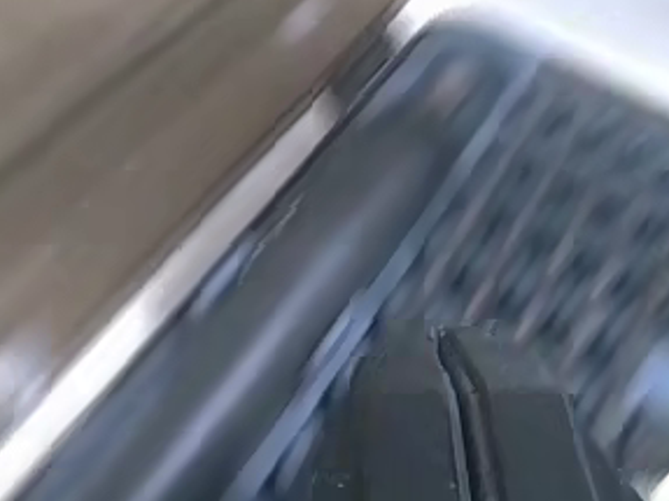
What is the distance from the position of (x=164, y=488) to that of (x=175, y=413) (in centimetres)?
1.2

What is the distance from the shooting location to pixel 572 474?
6.9 centimetres

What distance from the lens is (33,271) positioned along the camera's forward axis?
0.495 feet

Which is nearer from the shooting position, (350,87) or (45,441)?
(45,441)

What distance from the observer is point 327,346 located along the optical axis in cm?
15.6

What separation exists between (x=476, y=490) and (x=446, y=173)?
11.9cm

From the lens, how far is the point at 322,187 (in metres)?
0.18

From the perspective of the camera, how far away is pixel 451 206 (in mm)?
177

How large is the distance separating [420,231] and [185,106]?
0.05m

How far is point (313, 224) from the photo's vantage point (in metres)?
0.17

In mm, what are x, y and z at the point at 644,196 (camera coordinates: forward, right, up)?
(183, 62, 11)

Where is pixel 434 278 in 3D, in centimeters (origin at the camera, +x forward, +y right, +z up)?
(16.8, 1.8, -0.5)

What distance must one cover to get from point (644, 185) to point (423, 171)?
0.149 feet

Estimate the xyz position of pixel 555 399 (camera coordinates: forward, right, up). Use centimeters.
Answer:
(7.6, 1.8, -1.2)

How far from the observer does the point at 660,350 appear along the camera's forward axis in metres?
0.16

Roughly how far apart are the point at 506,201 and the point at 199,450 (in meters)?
0.08

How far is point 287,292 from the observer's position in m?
0.16

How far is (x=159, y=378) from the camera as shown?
0.15 meters

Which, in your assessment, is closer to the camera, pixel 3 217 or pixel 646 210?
pixel 3 217
